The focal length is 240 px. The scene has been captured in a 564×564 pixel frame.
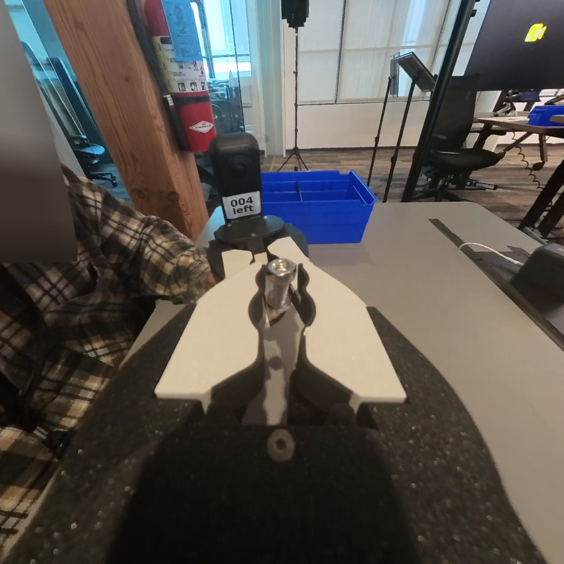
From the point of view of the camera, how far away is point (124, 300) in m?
0.399

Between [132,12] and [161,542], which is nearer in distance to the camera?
[161,542]

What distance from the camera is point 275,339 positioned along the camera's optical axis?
1.101 feet

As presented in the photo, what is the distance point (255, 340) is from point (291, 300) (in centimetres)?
9.7

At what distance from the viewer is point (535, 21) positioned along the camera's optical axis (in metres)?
2.632

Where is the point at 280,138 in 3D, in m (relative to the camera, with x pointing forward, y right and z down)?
(4.201, -0.018, -2.542)

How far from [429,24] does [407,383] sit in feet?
18.870

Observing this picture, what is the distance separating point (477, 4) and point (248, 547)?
588.7 cm

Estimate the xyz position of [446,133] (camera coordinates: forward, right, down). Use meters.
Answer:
(2.194, 1.521, -1.380)

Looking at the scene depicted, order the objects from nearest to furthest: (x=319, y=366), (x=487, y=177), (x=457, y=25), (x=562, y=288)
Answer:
(x=319, y=366) → (x=562, y=288) → (x=457, y=25) → (x=487, y=177)

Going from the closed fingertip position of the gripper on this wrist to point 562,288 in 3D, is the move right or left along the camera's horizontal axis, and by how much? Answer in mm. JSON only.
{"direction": "right", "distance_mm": 444}

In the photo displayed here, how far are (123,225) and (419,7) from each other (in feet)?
18.214

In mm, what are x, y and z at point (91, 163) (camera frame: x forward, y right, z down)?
(3218, -2595, -1612)

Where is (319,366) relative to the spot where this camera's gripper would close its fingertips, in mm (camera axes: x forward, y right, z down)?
(-74, 11, 34)

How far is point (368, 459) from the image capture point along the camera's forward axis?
4.7 cm

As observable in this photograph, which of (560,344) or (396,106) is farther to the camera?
(396,106)

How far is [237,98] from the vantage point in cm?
357.7

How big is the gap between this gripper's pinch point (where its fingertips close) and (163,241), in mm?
327

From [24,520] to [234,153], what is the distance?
0.385 metres

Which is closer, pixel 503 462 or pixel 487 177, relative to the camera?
pixel 503 462

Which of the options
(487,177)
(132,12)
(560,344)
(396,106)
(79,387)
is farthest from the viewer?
(396,106)

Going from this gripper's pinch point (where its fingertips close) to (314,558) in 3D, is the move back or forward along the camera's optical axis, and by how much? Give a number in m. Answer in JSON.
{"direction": "back", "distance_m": 0.107}

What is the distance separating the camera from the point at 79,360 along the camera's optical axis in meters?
0.297

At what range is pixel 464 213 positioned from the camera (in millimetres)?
632

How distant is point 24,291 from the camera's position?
9.69 inches

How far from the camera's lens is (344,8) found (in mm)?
3524

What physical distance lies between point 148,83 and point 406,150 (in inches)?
198.14
